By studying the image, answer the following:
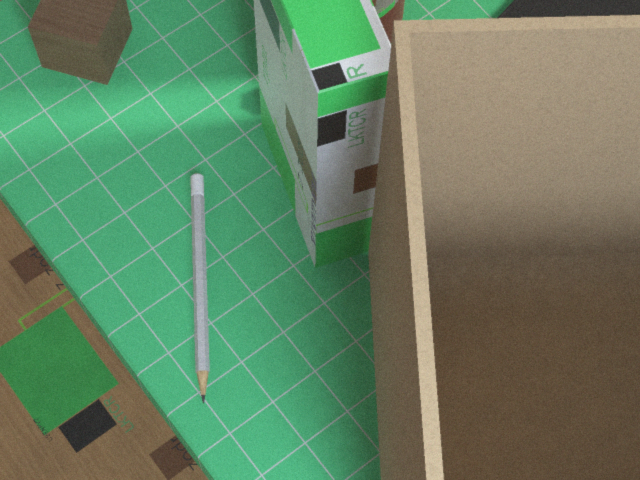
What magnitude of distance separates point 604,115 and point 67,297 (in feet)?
4.00

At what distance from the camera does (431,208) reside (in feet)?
2.05

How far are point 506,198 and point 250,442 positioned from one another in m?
0.18

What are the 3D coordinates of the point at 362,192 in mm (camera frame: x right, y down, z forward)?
(21, -24, 615)

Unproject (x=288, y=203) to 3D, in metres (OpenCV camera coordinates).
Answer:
(-0.018, -0.021, 0.698)

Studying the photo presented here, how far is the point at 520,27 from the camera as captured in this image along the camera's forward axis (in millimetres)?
485

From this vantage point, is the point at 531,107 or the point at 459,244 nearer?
the point at 531,107

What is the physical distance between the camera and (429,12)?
753 millimetres

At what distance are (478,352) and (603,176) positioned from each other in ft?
0.39

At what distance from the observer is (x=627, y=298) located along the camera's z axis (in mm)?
672

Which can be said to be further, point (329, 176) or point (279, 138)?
point (279, 138)

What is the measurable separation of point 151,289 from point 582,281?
9.23 inches

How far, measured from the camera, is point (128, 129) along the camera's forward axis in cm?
71.7

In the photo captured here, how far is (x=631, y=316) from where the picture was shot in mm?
668

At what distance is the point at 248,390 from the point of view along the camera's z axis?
651 mm

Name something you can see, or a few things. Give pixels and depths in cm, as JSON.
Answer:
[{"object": "pencil", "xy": [200, 282], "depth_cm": 66.9}]

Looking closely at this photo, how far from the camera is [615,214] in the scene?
0.64 m

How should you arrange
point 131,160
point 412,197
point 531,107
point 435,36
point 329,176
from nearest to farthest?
point 412,197 < point 435,36 < point 531,107 < point 329,176 < point 131,160
